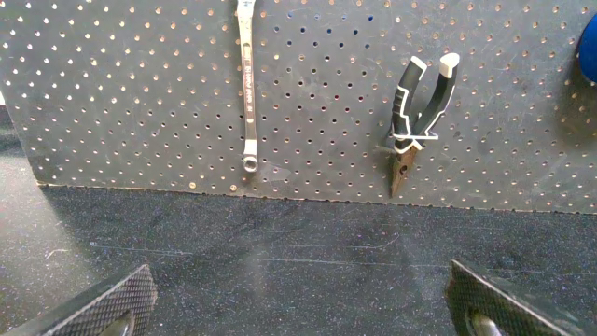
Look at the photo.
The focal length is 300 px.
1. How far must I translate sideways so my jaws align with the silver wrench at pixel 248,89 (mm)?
61 millimetres left
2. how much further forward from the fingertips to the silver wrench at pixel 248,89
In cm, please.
24.1 centimetres
